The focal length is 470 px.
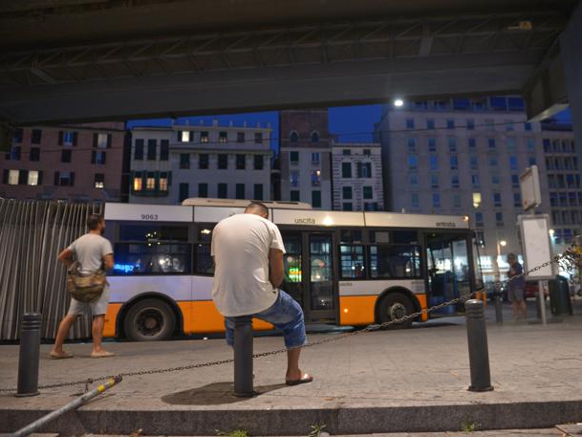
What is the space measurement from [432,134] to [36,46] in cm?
5961

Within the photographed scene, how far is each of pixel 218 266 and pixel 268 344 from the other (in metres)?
5.07

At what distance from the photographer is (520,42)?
14.0 metres

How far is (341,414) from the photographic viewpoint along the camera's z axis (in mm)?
3342

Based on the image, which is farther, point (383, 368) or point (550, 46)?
point (550, 46)

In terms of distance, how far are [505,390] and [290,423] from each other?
1.77 m

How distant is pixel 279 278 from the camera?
13.4 ft

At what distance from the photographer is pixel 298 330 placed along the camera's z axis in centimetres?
430

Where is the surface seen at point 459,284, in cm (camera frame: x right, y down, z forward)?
(461, 181, 1286)

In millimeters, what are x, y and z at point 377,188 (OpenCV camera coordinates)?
(11364, -3868, 61262)

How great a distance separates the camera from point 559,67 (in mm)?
14165

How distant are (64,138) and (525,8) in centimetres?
5153

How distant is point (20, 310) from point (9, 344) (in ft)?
2.25

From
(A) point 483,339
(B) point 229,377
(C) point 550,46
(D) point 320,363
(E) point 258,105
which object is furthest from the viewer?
(E) point 258,105

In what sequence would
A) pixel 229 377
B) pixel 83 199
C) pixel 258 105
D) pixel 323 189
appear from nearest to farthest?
pixel 229 377 → pixel 258 105 → pixel 83 199 → pixel 323 189

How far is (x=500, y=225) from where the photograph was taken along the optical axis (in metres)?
65.8

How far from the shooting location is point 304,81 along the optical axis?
15.6m

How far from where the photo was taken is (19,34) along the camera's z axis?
1327cm

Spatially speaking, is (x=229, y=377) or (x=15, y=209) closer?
(x=229, y=377)

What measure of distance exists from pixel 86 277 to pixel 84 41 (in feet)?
32.8

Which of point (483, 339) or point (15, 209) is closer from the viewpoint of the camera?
point (483, 339)

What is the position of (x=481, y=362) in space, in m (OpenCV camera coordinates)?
(1.54, 1.17, 3.80)

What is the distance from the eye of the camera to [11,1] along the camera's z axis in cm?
1163
